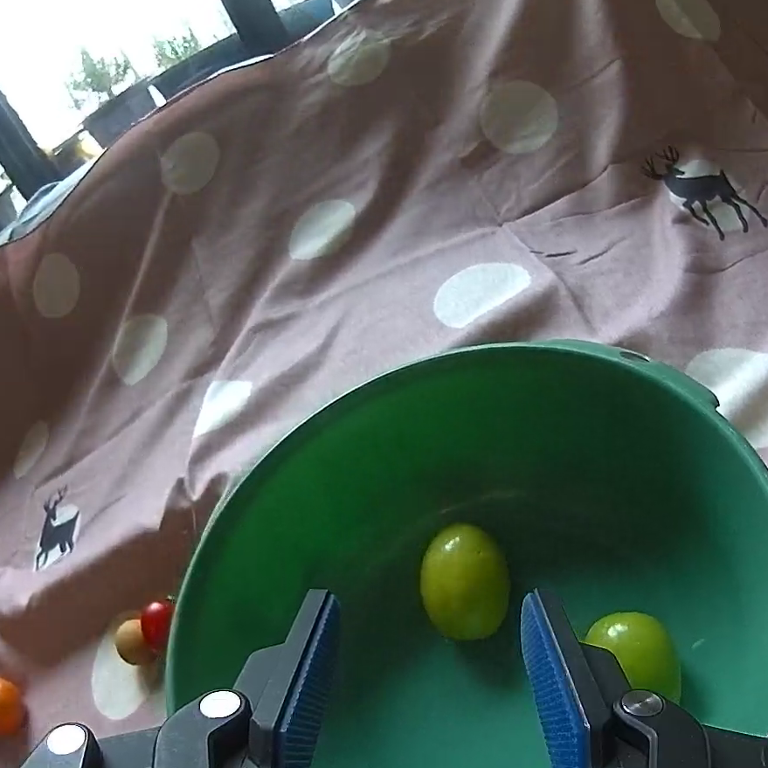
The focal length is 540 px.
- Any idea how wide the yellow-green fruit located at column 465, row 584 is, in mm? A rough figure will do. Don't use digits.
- thirty-four millimetres
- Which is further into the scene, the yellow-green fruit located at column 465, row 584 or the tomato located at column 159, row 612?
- the tomato
